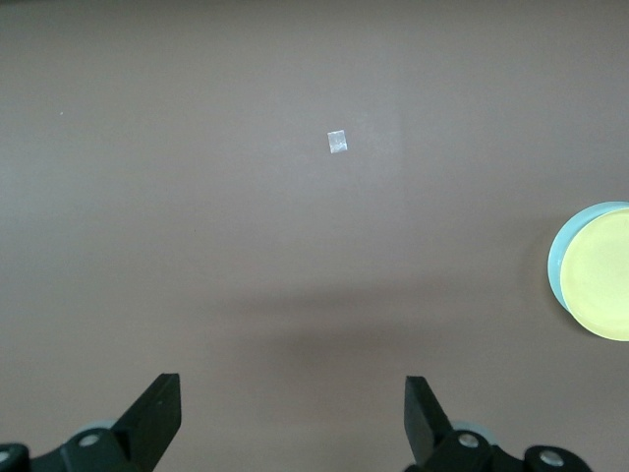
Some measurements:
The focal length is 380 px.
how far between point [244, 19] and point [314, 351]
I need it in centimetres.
approx 49.9 cm

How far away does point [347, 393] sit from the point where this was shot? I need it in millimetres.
I'd say 592 mm.

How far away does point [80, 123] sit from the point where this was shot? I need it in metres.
0.569 m, roughly.

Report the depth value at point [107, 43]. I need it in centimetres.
Somewhere near 55.3 cm.

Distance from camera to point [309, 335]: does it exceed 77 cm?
Nope.

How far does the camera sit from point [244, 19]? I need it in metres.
About 0.538 m.

